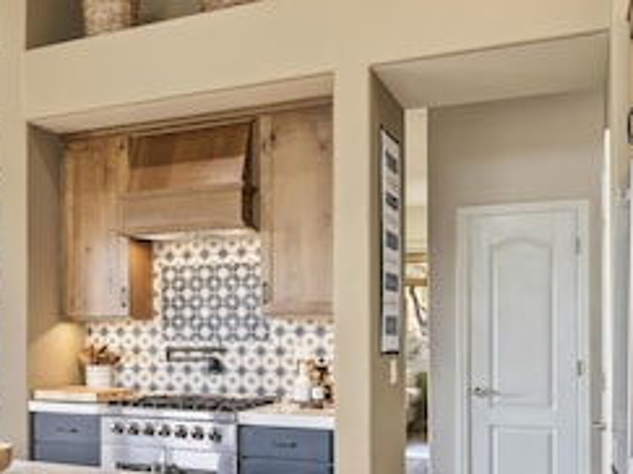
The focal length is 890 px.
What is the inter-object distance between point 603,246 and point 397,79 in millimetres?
1943

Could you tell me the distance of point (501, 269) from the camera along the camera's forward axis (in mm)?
5959

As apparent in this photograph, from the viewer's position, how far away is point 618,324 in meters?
2.64

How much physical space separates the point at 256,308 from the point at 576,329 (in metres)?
1.99

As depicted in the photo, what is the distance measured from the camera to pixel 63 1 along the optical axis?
516 centimetres

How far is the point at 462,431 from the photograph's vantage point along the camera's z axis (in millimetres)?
5917

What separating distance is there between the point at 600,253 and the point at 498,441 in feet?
4.22

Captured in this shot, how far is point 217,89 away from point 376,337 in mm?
1400

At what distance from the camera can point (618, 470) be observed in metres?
2.57

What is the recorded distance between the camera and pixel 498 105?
6.03 metres

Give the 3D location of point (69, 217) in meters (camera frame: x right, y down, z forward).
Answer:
(-1.42, -0.12, 5.03)

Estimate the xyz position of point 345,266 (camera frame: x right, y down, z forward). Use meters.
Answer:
(0.11, 0.14, 4.13)

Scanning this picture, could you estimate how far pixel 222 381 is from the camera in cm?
513

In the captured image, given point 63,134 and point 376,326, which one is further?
point 63,134

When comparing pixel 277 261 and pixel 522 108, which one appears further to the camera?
pixel 522 108

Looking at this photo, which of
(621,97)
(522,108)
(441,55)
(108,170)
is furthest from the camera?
(522,108)

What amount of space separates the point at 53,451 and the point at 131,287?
1.02 m

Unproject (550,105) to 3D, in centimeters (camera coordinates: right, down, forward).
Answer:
(136, -77, 593)

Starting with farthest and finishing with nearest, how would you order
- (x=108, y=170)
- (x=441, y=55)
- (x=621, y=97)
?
1. (x=108, y=170)
2. (x=441, y=55)
3. (x=621, y=97)

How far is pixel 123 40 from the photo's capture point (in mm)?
4560

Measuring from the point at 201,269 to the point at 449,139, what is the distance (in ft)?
6.27

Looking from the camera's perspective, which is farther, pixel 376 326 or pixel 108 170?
pixel 108 170

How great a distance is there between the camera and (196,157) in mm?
4815
